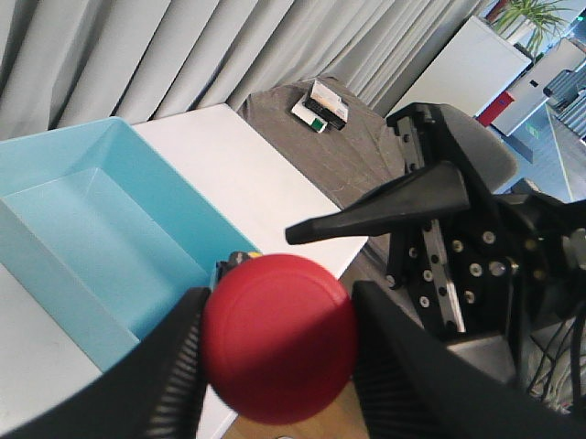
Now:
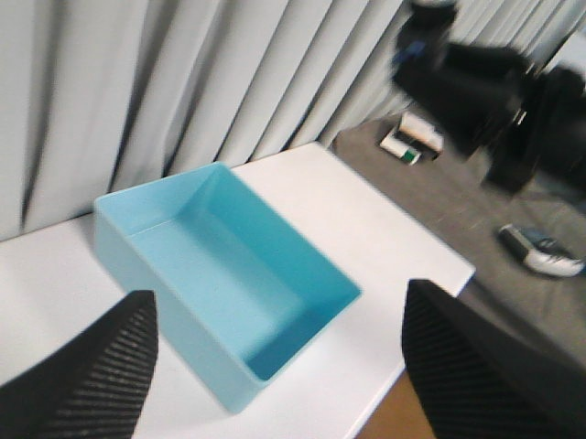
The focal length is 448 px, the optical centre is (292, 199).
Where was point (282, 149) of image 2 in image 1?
[189, 109]
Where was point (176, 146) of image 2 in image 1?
[67, 95]
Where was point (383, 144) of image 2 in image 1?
[293, 111]
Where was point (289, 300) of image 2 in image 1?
[187, 267]
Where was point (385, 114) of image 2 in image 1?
[296, 81]
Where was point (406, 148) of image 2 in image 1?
[315, 116]
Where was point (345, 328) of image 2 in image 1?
hidden
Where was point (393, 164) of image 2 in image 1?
[301, 131]
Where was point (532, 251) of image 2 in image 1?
hidden
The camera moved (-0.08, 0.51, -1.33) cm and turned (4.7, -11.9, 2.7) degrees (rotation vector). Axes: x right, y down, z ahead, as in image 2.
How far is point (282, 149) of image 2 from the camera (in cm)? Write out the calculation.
Match in image 1: (189, 109)
Lens distortion: small
Corrected for the turn = (189, 109) rotated by (-4.7, 11.9, -2.7) degrees = (281, 151)
Shift in y = 151 - 149 = 2 px, too small to triangulate
Depth ≈ 108.8 cm
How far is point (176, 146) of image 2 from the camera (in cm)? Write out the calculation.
Match in image 1: (67, 95)
Lens distortion: small
Corrected for the turn = (67, 95) rotated by (-4.7, 11.9, -2.7) degrees = (173, 147)
Shift in x = 173 - 176 = -3 px, too small to triangulate
Depth ≈ 78.3 cm
